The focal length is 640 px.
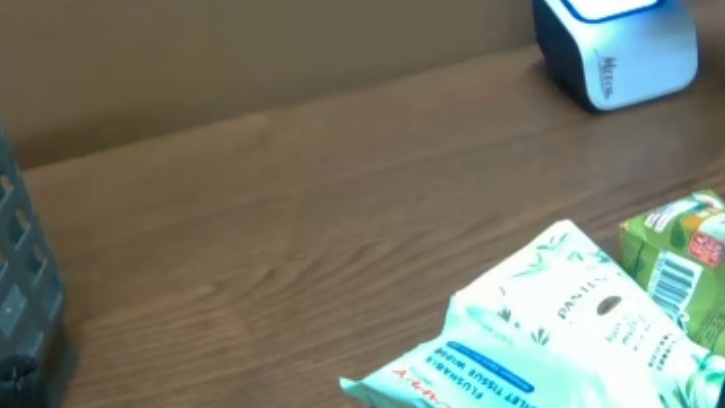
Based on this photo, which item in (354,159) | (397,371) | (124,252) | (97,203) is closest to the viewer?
(397,371)

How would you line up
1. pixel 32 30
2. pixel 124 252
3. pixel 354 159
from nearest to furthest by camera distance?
pixel 124 252 < pixel 354 159 < pixel 32 30

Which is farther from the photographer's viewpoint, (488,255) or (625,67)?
(625,67)

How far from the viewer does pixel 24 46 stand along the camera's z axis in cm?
59.5

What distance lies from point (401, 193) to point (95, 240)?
0.237 meters

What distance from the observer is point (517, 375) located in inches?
10.23

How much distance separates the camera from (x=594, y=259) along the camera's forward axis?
304mm

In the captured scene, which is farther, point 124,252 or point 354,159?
point 354,159

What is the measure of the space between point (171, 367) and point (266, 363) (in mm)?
55

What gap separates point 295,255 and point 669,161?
0.817ft

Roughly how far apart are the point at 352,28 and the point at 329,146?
140mm

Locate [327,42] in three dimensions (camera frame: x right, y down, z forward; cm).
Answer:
(-3.4, -15.7, 60.9)

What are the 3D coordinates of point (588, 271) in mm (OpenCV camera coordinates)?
(104, 31, 294)

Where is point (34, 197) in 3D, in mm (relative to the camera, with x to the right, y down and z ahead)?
(-295, -7, 577)

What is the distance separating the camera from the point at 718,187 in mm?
375

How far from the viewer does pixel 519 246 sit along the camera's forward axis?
0.374 m

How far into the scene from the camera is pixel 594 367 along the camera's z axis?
252mm

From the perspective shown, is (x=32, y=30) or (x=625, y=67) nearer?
(x=625, y=67)

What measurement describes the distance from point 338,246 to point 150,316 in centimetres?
12.3

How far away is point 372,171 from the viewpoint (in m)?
0.481

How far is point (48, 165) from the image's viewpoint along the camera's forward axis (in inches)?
25.56

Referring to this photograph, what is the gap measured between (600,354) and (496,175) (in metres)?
0.201

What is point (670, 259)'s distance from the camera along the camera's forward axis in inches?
11.31
